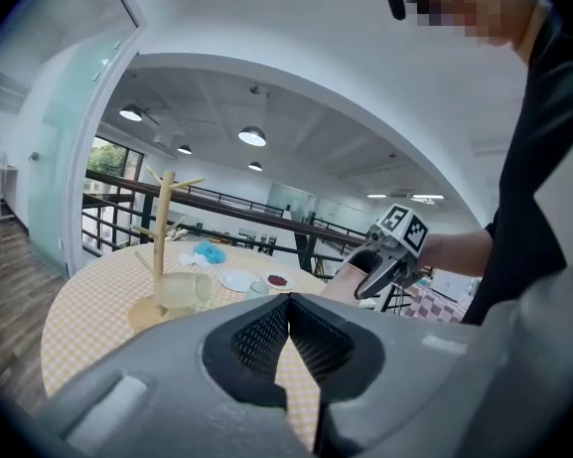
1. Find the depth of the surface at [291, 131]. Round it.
431 cm
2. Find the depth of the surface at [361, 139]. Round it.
353 cm
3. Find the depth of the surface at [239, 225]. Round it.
611 cm
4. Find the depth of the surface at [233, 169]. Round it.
596 cm
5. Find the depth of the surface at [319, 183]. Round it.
650 cm
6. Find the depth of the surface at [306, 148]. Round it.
524 cm
